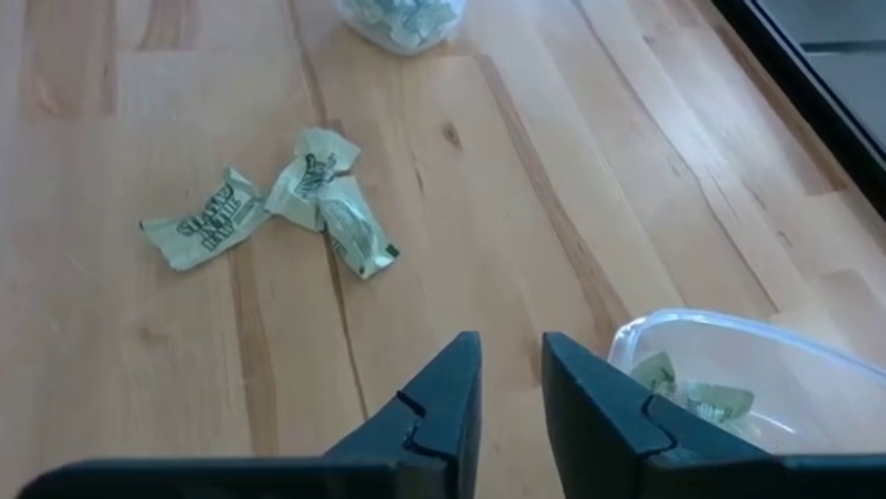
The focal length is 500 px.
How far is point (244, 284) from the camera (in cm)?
22.5
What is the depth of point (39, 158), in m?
0.235
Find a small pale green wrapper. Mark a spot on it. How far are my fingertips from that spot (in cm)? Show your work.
Where the fingertips would meet: pixel (522, 358), depth ≈ 10.9 cm
Small pale green wrapper: pixel (195, 237), depth ≈ 22.4 cm
Forward = object depth - fingertip depth = 22.4 - 10.9 = 11.5 cm
Right of the fingertips ≈ -13.6 cm
Down from the fingertips ≈ -3.5 cm
Straight-line distance = √(forward² + right² + down²) = √(11.5² + (-13.6)² + (-3.5)²) = 18.2 cm
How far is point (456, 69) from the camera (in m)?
0.323
